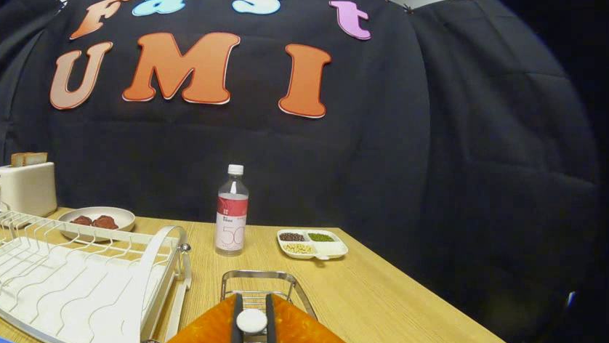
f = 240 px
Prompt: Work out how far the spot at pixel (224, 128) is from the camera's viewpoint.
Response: 24.6 in.

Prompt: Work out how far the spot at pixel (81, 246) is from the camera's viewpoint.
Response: 10.4 in.

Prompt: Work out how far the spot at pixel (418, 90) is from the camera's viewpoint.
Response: 30.9 in.

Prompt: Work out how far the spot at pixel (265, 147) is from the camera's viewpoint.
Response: 26.0 in.

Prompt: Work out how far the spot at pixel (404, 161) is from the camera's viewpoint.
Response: 31.0 in.

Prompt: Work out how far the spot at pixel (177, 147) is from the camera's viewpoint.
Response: 23.3 in.

